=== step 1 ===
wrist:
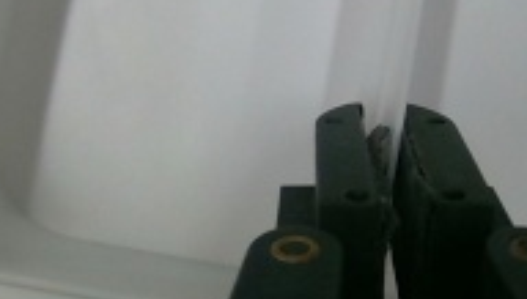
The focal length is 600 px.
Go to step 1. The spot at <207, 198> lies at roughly 17.6cm from the camera.
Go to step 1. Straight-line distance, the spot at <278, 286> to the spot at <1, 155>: 13.7cm.
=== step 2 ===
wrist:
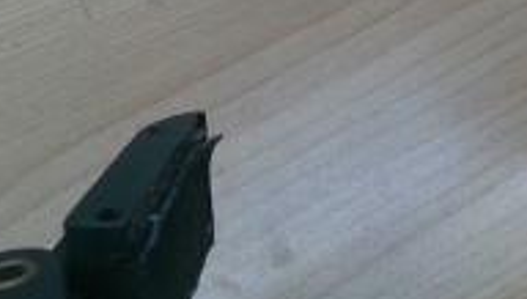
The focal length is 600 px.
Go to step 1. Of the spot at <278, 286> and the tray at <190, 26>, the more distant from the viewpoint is the tray at <190, 26>.
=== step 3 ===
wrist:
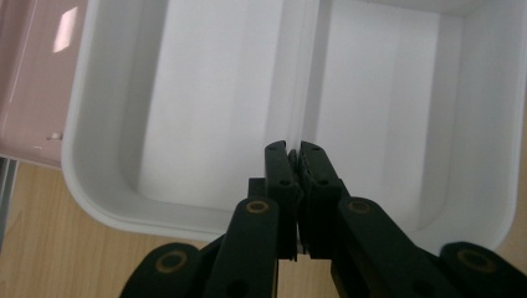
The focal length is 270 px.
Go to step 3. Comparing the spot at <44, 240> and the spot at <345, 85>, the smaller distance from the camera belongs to the spot at <345, 85>.
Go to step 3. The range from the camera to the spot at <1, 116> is 26.6cm.
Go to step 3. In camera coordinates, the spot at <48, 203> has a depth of 33.2cm.
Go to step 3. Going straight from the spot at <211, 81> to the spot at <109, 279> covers 27.8cm.
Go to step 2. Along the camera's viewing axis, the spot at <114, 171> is 8.3cm out.
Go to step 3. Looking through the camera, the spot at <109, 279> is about 31.5cm away.
